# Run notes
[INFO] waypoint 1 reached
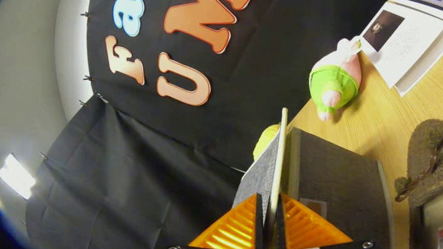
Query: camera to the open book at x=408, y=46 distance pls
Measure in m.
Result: 0.206 meters
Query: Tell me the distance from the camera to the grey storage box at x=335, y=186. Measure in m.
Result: 0.170 meters
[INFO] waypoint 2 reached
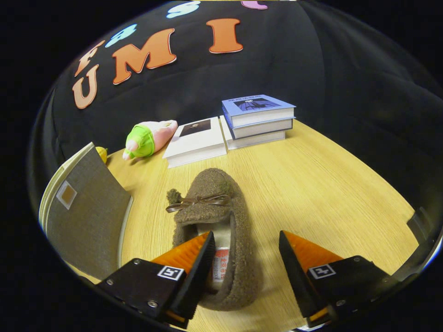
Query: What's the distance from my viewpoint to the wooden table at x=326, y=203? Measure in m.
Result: 0.182 meters
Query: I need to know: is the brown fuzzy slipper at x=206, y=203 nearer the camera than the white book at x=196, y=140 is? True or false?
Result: true
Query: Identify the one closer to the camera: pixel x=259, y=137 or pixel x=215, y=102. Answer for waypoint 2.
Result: pixel x=259, y=137
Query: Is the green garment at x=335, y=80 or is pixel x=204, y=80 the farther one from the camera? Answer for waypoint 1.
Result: pixel x=204, y=80
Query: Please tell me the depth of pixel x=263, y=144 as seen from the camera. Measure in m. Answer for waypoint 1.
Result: 0.629 meters
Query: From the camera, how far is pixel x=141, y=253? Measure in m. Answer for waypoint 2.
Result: 0.179 meters
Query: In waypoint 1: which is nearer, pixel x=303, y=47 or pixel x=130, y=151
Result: pixel x=303, y=47
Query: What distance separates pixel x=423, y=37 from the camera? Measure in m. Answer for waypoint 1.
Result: 0.167 meters
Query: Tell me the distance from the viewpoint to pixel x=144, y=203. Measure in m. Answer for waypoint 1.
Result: 1.016 meters
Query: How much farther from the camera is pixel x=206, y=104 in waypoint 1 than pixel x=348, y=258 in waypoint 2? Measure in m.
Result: 0.911 meters
